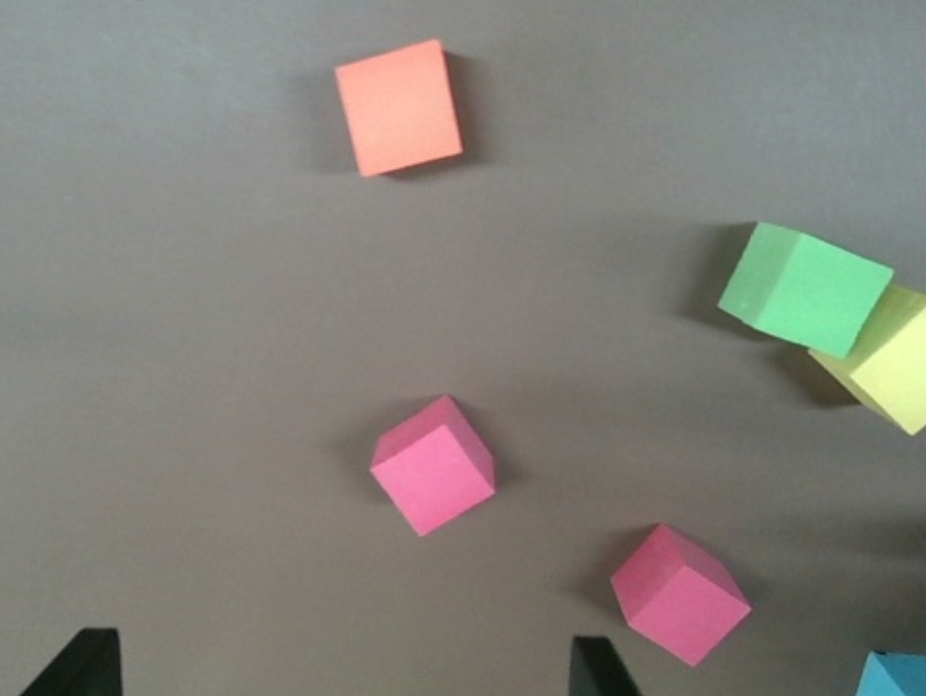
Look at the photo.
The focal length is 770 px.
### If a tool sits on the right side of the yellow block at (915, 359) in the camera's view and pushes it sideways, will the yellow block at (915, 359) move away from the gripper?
no

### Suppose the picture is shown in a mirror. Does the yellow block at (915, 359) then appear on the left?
yes

